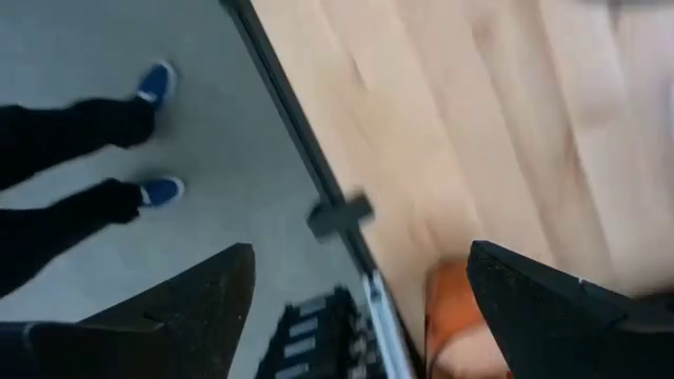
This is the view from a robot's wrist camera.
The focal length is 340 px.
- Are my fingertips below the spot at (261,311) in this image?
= no
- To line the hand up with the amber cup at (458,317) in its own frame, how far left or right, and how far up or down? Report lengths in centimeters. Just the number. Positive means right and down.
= [+8.0, +11.6]
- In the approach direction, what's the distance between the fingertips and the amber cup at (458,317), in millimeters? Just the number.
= 102
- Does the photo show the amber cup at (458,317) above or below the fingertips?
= below
